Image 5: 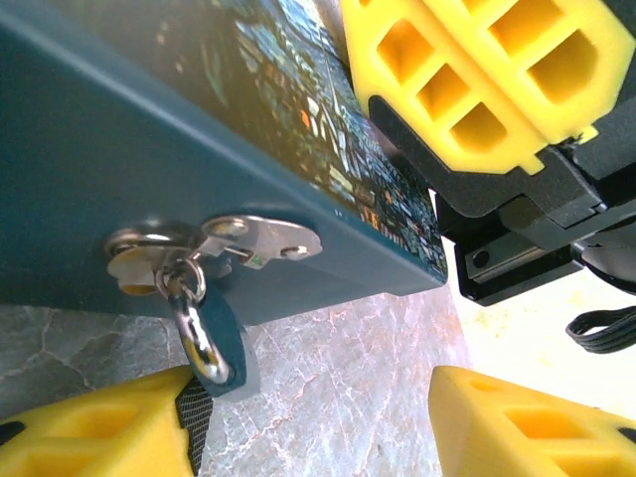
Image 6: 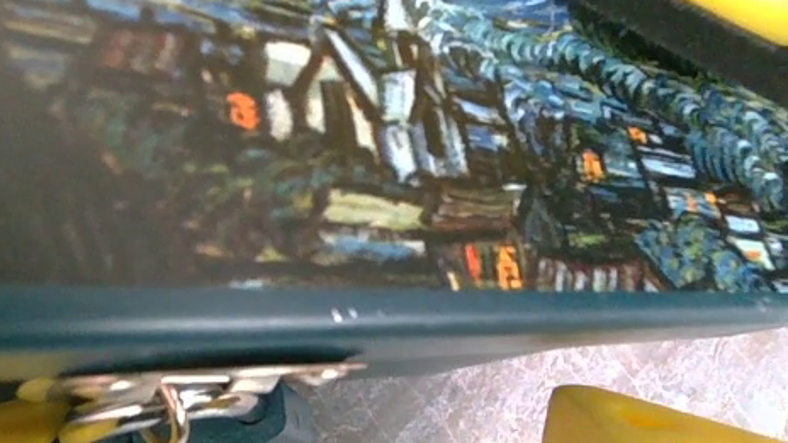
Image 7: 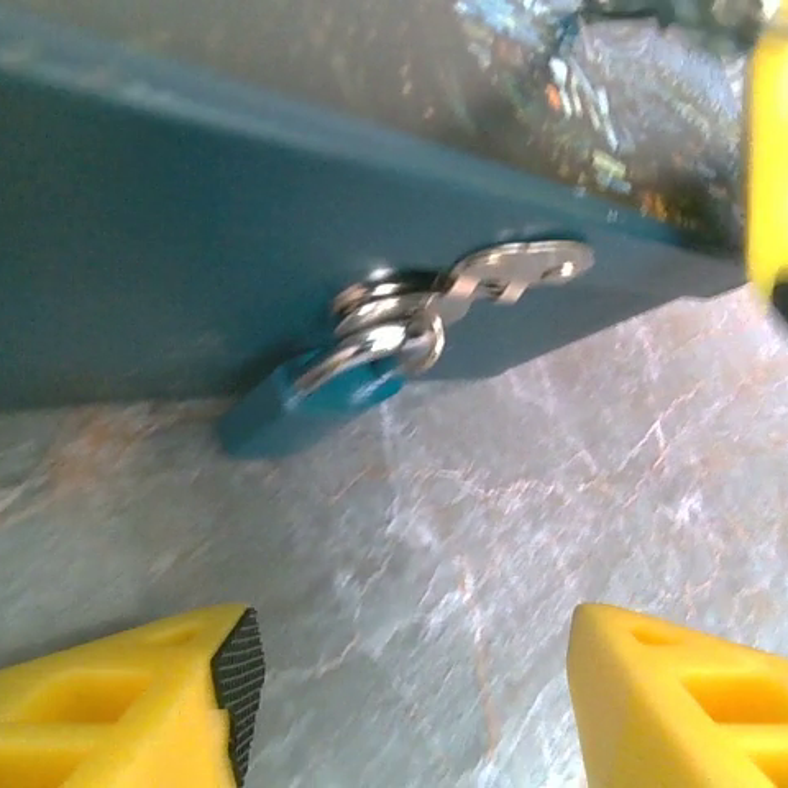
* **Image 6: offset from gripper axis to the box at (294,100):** Left 0.003 m, up 0.056 m.
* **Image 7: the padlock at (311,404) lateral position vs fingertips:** Left 0.015 m.
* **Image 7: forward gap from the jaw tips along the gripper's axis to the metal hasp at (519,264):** 0.006 m.
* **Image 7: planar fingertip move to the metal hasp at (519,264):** Right 0.012 m, up 0.053 m.
